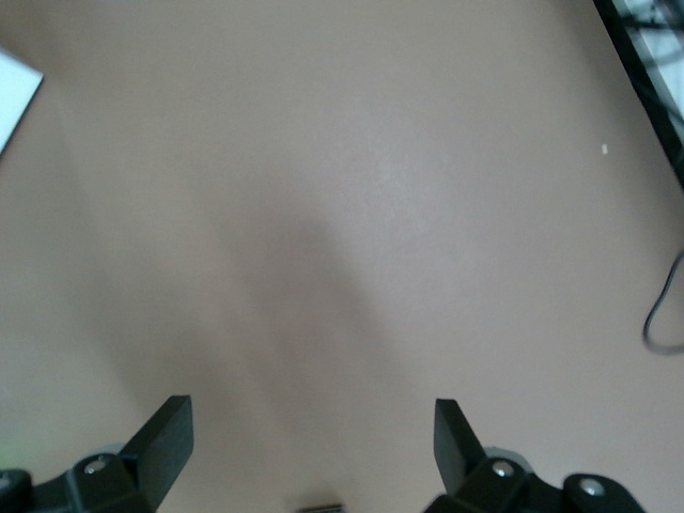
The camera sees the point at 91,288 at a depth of 51.6 centimetres.
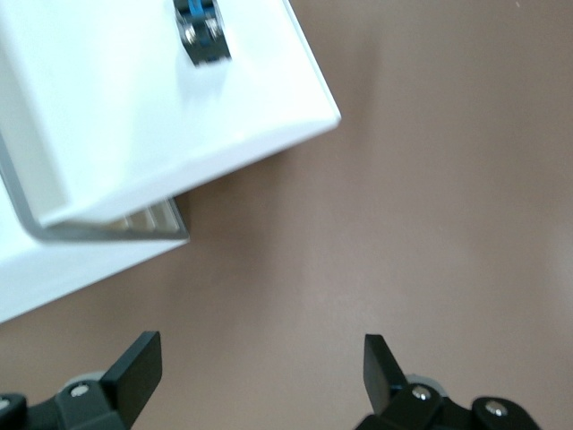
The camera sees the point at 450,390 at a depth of 44.0 centimetres.
